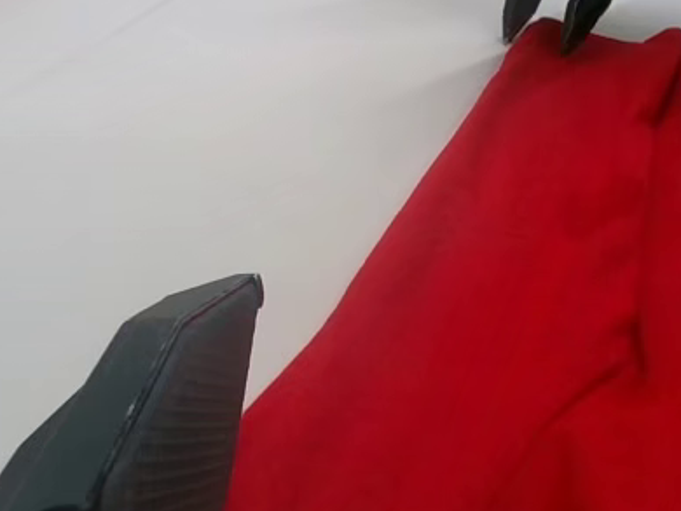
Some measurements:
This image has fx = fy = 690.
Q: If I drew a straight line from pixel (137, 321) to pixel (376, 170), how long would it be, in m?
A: 0.237 m
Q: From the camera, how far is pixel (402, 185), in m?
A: 0.298 m
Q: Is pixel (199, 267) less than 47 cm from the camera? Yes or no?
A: yes
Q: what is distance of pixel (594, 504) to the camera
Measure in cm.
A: 16.8 cm
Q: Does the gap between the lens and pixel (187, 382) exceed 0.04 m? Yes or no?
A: yes
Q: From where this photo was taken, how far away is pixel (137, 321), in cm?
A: 8.0 cm
